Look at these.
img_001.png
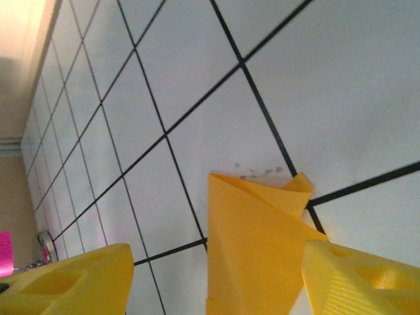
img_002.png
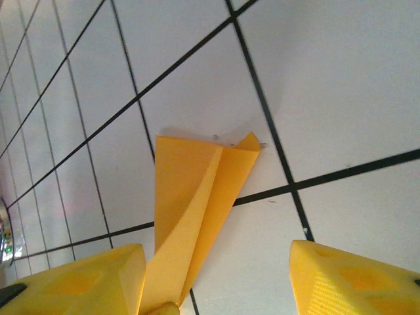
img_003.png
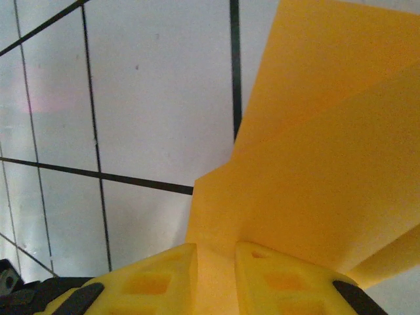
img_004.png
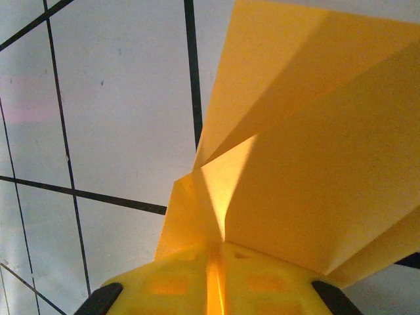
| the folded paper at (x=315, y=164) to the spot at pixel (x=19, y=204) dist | 24.4 cm |
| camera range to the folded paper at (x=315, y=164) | 6.6 cm |
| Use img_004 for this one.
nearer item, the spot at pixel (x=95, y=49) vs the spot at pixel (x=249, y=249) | The spot at pixel (x=249, y=249) |
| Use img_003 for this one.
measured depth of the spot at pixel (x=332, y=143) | 6.2 cm |
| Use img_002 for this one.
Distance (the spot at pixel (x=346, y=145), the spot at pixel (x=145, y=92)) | 14.8 cm |
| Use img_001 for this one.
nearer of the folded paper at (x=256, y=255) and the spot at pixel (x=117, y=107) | The folded paper at (x=256, y=255) |
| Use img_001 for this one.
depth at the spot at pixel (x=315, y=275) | 8.1 cm |
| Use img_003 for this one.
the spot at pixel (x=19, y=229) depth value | 28.0 cm |
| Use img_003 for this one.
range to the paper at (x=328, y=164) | 6.4 cm |
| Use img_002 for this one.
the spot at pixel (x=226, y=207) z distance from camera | 15.8 cm |
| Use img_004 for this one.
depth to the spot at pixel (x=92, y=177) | 13.9 cm |
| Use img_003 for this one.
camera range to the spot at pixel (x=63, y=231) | 20.6 cm |
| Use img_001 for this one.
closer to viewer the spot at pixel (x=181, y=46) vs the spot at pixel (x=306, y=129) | The spot at pixel (x=306, y=129) |
